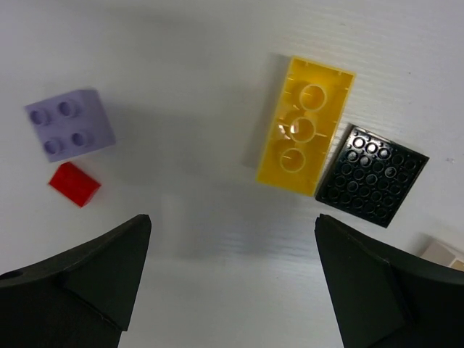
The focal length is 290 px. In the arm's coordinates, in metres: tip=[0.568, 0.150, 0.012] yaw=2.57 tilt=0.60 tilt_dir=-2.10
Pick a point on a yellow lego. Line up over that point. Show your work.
Yellow lego: pixel (316, 88)
Going straight down, the gripper lands at: (233, 202)
Error right in the picture ≈ 0.041 m
Error up in the picture ≈ 0.064 m
Picture right, in the arm's axes = (cos(yaw), sin(yaw)) = (cos(2.57), sin(2.57)) = (-0.841, 0.541)
Picture up, in the arm's axes = (-sin(yaw), cos(yaw)) = (-0.541, -0.841)
Move = error right * picture right + error up * picture up = 0.041 * (-0.841, 0.541) + 0.064 * (-0.541, -0.841) = (-0.069, -0.032) m
New position = tip + move = (0.568, 0.150) + (-0.069, -0.032) = (0.499, 0.118) m
Distance to move = sqrt((-0.069)^2 + (-0.032)^2) = 0.076 m
Lined up before the move (within 0.02 m)? 0.076 >= 0.02, so no
